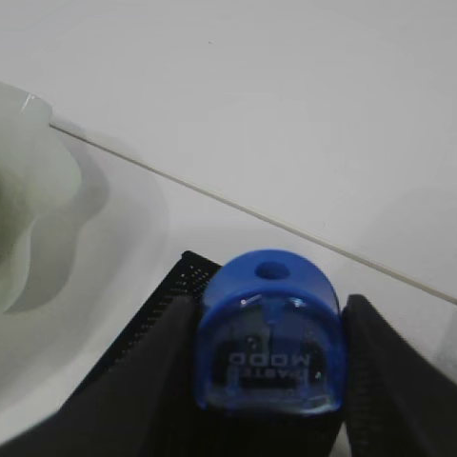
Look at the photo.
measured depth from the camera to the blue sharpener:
99 millimeters
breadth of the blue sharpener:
31 millimeters
